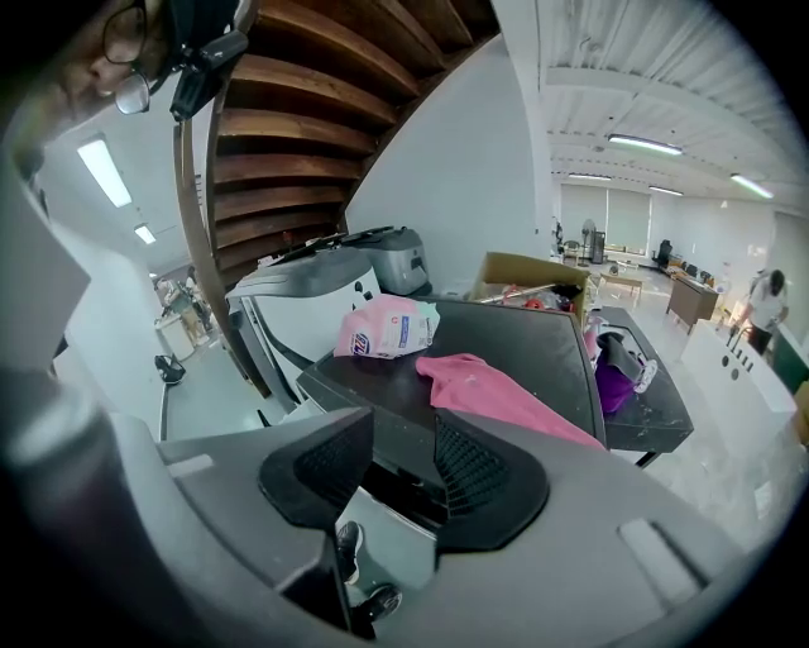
> I need to know which of the pink packet and the pink cloth is farther from the camera.
Options: the pink packet | the pink cloth
the pink packet
> Does the pink packet fit in 10 inches of space side to side?
Options: Yes | No
Yes
> What is the direct line distance between the pink packet at (x=387, y=330) and the pink cloth at (x=494, y=392)?
Options: 8.8 inches | 14.4 inches | 5.4 inches
8.8 inches
